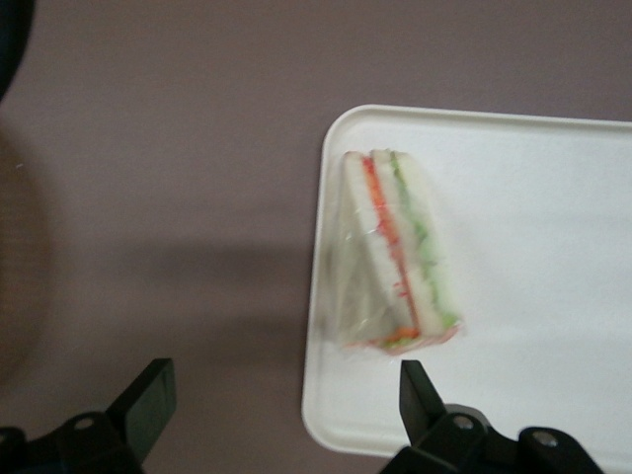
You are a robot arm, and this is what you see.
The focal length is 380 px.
To point my fingers straight at the tray located at <529, 193>, up or down in my image?
Answer:
up
In which direction and by how much should the end effector translate sideways to align with the tray located at <529, 193>? (in cm)
Answer:
17.1 centimeters right
remaining end effector advance to the tray located at <529, 193>? (in cm)
Answer:
around 13.4 centimeters
